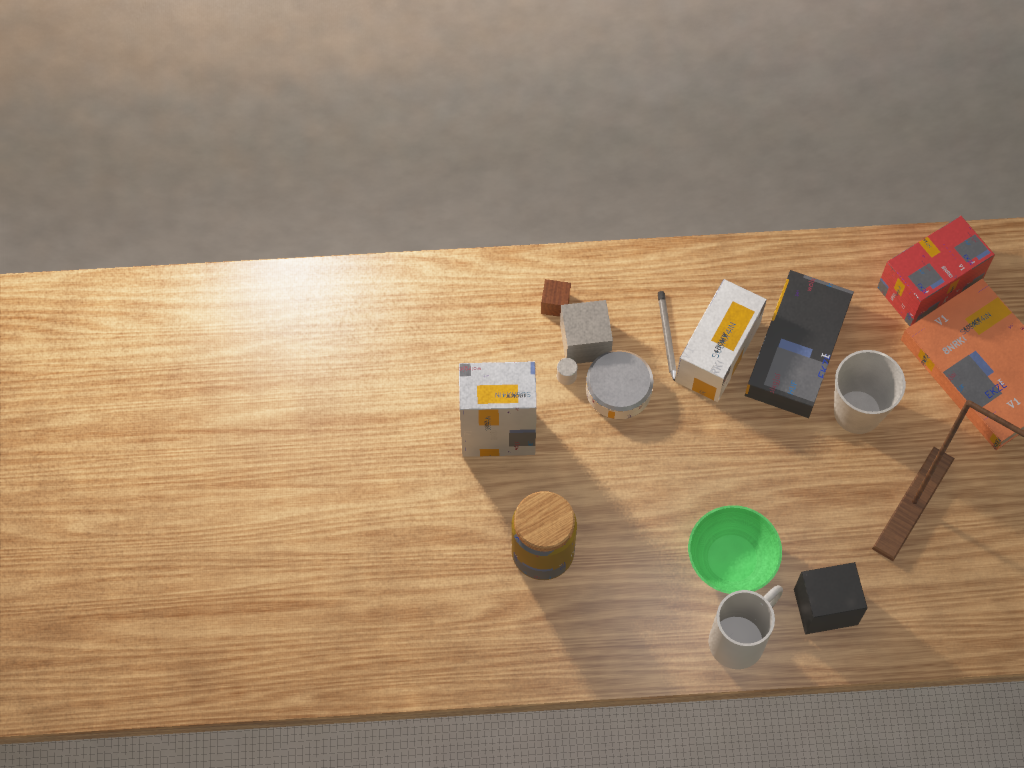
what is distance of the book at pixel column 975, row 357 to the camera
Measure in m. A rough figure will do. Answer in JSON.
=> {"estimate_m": 2.5}
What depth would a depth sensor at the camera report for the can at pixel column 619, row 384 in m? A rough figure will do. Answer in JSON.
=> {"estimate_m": 2.4}
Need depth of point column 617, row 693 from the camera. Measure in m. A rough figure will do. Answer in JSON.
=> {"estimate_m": 2.3}
